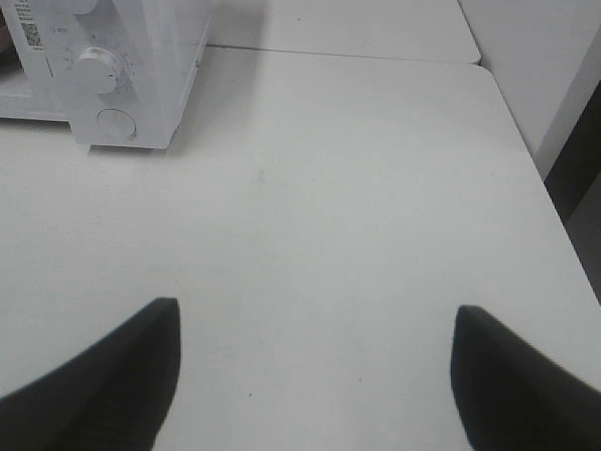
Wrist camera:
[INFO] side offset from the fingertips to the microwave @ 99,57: left by 0.18 m
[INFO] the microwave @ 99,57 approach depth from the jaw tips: 0.35 m
